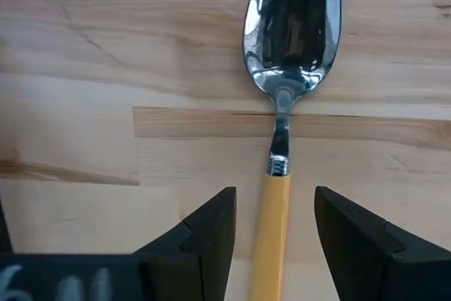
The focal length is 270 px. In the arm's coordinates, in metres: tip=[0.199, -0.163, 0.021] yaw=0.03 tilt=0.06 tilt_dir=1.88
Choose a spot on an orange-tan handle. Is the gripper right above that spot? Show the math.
Orange-tan handle: at (275, 209)
Spot straight below the gripper: (275, 174)
Offset right in the image ≈ 0.000 m
Offset up in the image ≈ -0.020 m
Image right, in the arm's axes = (cos(yaw), sin(yaw)) = (cos(0.03), sin(0.03)) = (1.000, 0.030)
Image up, in the arm's axes = (-sin(yaw), cos(yaw)) = (-0.030, 1.000)
Move = offset right * image right + offset up * image up = 0.000 * (1.000, 0.030) + (-0.020) * (-0.030, 1.000) = (0.001, -0.020) m
New position = tip + move = (0.199, -0.163) + (0.001, -0.020) = (0.200, -0.183) m
Distance to move = sqrt(0.001^2 + (-0.020)^2) = 0.02002 m
Lined up (within 0.02 m)? 0.02002 >= 0.02, so no
